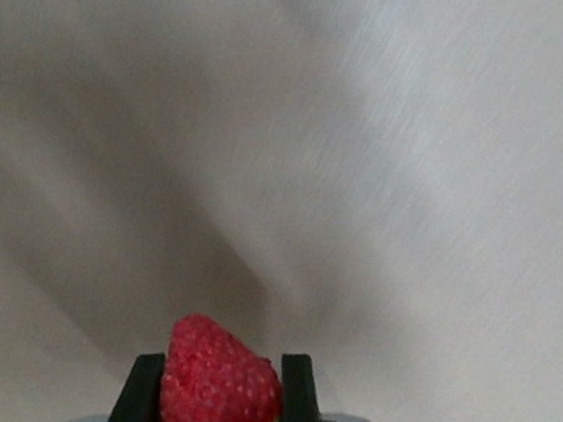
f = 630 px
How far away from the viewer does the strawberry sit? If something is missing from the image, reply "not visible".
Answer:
About 12.2 centimeters.
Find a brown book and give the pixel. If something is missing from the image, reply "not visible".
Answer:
not visible
